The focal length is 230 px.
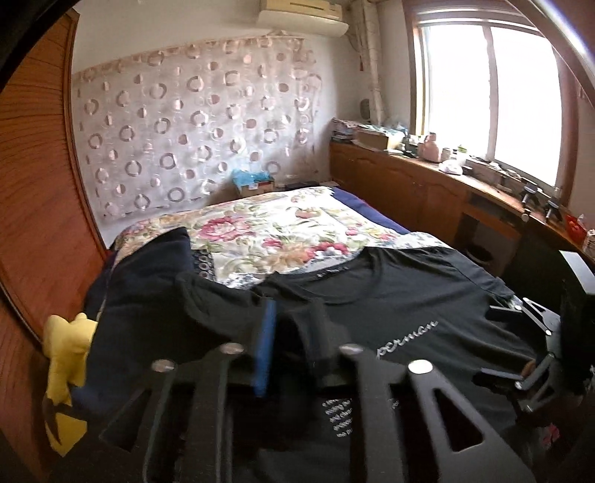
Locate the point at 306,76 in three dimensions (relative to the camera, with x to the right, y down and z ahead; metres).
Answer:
(0.136, -1.536, 1.605)

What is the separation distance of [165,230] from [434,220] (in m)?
1.61

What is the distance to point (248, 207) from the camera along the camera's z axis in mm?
1244

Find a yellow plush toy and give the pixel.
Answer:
(66, 357)

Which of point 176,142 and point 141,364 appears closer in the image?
point 141,364

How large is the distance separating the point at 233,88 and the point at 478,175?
6.429 feet

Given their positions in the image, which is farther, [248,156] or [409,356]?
[248,156]

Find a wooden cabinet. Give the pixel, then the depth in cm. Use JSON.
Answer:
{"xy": [427, 185], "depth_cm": 129.3}

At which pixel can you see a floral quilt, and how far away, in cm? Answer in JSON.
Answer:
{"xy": [282, 230], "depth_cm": 100.3}

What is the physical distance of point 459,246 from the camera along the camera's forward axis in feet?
4.13

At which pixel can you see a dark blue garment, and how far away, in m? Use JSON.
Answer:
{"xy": [149, 268], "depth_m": 0.261}

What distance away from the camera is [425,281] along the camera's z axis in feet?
1.15

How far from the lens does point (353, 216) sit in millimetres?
1126

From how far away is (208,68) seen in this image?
4.198 feet

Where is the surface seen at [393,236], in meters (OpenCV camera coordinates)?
(0.452, -0.067, 0.958)

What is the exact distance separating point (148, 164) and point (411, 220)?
204.1 centimetres

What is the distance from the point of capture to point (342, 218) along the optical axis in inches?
43.63

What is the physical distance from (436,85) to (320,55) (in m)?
1.05

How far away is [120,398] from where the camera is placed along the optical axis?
0.448 feet

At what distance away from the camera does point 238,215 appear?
3.809ft

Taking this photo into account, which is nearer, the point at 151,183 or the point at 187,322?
the point at 187,322
